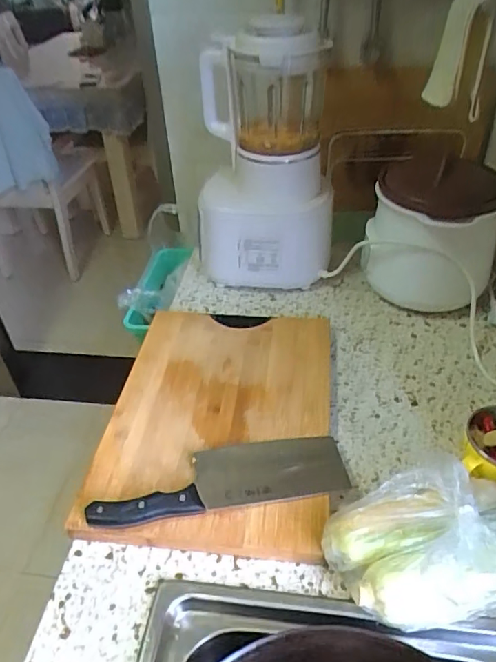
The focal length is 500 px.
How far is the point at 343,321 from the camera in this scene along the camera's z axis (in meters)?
0.857

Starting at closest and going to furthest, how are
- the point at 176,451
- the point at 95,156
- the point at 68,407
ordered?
the point at 176,451, the point at 68,407, the point at 95,156

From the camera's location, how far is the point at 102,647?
1.597ft

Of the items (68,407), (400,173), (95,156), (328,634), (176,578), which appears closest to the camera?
(328,634)

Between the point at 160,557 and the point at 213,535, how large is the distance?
0.212 feet

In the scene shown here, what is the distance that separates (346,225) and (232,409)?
605 mm

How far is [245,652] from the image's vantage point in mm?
463

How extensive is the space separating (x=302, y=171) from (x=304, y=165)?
0.021 m

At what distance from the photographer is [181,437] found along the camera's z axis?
65.5 centimetres

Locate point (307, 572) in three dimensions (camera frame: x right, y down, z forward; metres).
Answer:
(0.063, 0.255, 0.532)

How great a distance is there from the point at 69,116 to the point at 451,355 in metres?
2.055

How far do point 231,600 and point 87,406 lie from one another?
4.282 feet

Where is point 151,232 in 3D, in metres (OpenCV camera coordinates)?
(-0.211, -0.214, 1.097)

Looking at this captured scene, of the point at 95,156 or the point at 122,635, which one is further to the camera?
the point at 95,156

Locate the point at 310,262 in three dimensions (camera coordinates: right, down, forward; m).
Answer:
(0.108, -0.119, 0.874)

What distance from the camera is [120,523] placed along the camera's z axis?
0.546 meters

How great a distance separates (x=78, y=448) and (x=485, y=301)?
133.6 cm

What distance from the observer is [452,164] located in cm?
77.4

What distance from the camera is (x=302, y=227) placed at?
820 millimetres

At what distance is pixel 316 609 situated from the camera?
50.4cm

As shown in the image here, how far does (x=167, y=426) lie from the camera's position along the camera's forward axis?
670mm

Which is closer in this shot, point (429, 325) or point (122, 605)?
point (122, 605)
